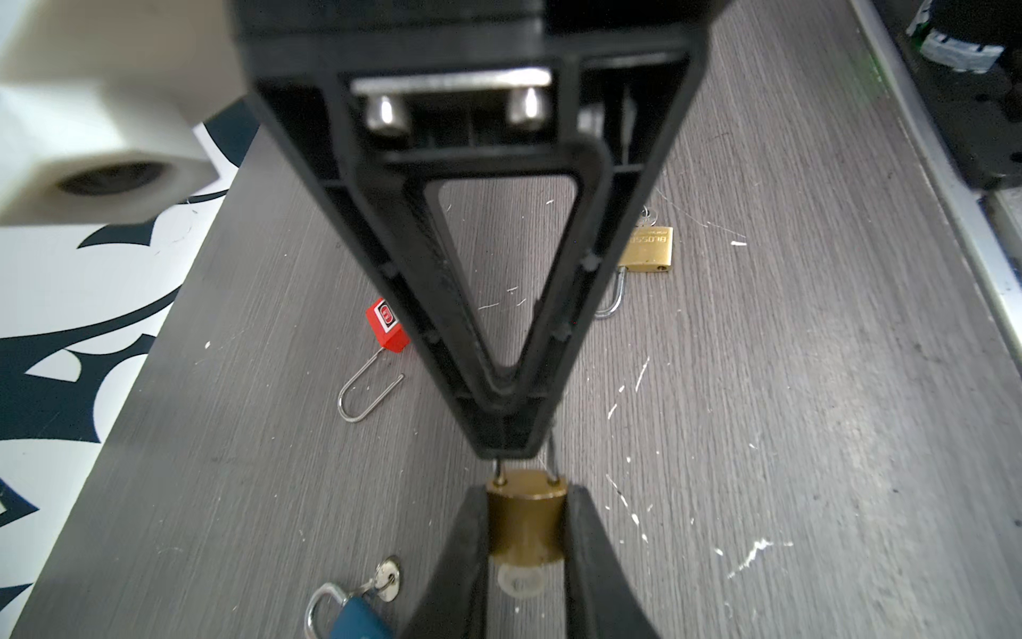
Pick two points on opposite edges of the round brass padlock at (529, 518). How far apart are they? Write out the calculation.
True size ≈ 1.7 cm
Opposite edges: (488, 518), (562, 518)
Apparent size = 562 − 488 = 74 px
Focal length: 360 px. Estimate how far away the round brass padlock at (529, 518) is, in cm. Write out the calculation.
Depth = focal length × true size / apparent size = 360 × 1.7 / 74 = 8.3 cm
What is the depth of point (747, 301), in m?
0.209
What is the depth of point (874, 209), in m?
0.204
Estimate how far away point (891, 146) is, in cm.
21.3
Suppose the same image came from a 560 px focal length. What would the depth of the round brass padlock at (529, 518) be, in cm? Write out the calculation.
Depth = focal length × true size / apparent size = 560 × 1.7 / 74 = 12.9 cm
